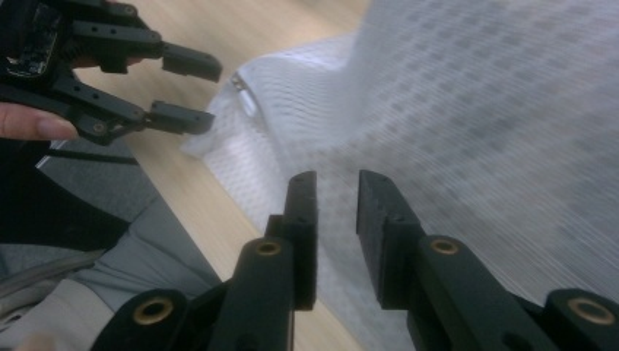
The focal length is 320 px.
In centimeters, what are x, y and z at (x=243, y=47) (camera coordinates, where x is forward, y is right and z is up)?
(27.1, -5.6, 10.9)

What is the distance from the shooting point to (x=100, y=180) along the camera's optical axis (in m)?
1.16

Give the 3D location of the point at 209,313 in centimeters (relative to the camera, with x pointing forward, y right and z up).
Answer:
(6.3, -2.0, -2.8)

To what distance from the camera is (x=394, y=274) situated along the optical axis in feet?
0.25

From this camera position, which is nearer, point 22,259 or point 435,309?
point 435,309

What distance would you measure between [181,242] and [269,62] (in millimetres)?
178

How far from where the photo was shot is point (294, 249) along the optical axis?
7.5 cm

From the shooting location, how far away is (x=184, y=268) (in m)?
0.28

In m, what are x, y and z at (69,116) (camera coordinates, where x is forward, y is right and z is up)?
(0.182, -0.139, 0.034)

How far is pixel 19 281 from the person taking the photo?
0.35 metres

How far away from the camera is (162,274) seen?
281mm

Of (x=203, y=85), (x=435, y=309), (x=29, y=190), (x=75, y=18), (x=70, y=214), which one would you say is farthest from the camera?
(x=70, y=214)

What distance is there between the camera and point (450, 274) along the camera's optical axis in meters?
0.06

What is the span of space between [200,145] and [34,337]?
0.20 metres

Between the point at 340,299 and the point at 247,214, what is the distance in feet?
0.28

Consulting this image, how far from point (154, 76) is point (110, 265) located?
18.7 cm

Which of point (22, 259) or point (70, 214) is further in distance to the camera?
point (22, 259)

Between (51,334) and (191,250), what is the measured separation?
11.8cm

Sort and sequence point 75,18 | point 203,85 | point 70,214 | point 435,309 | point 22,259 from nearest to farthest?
1. point 435,309
2. point 75,18
3. point 203,85
4. point 70,214
5. point 22,259

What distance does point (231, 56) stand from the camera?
271 millimetres

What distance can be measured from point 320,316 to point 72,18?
0.24m

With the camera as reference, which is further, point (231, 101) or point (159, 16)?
point (159, 16)

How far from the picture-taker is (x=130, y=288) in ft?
0.89
